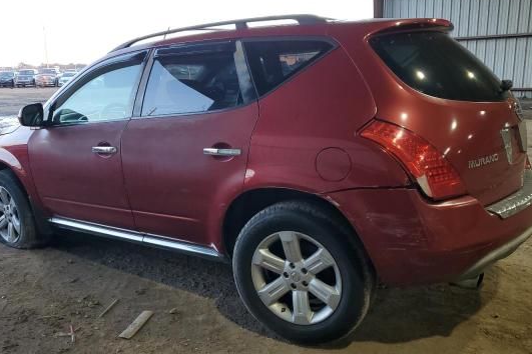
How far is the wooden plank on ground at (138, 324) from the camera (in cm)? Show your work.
Opposite edges: (151, 310), (122, 339)
Physical size ≈ 25.0 cm
Size in the image = √((151 − 122)² + (339 − 310)²) = 41 px
Focal length ≈ 490 px
Distance = focal length × physical size ÷ size in the image = 490 × 25.0 ÷ 41 = 298.8 cm
